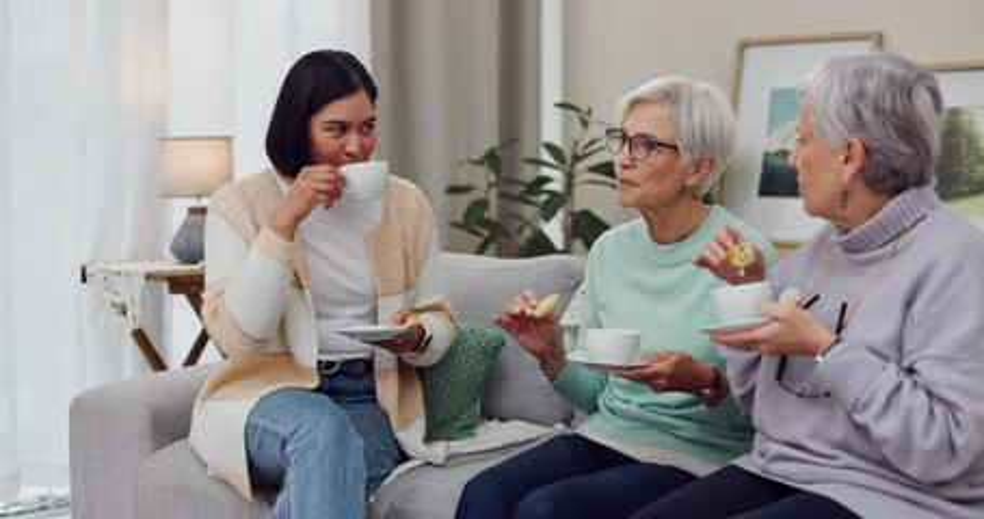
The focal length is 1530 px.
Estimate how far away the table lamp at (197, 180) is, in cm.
416.8
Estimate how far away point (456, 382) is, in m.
3.031
